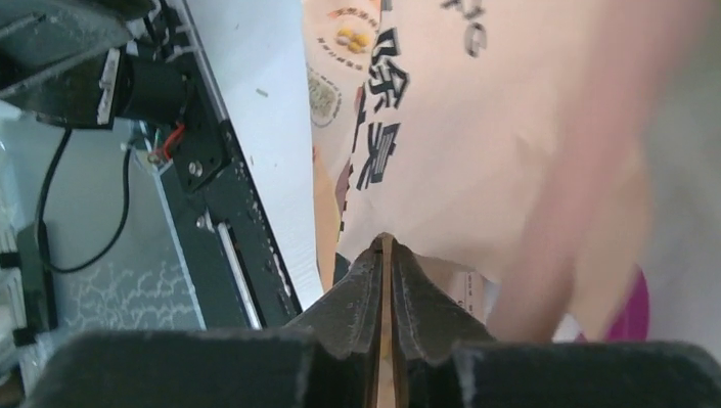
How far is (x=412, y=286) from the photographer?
102 millimetres

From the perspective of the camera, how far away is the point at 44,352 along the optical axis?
2.189 ft

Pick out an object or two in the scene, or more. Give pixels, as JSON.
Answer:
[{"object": "bag", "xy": [487, 106]}]

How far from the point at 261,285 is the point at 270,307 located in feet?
0.071

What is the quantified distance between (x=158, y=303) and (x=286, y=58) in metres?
0.304

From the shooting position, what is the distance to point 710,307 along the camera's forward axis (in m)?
0.215

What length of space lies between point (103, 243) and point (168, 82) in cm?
25.4

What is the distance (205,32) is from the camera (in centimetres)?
46.1

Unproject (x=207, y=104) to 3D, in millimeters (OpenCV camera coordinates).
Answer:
(-151, -98, 446)

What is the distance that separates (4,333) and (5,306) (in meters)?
0.043

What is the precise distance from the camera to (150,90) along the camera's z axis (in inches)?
16.49

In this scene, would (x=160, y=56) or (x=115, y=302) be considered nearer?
(x=160, y=56)

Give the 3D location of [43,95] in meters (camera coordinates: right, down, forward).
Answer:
(-0.239, -0.082, 0.347)

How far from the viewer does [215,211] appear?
44.5 cm

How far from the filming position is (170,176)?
485 millimetres

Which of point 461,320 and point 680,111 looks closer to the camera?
point 461,320

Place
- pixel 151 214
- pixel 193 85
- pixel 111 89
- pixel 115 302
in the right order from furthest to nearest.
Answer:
pixel 115 302 → pixel 151 214 → pixel 193 85 → pixel 111 89

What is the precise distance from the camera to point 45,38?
220 mm
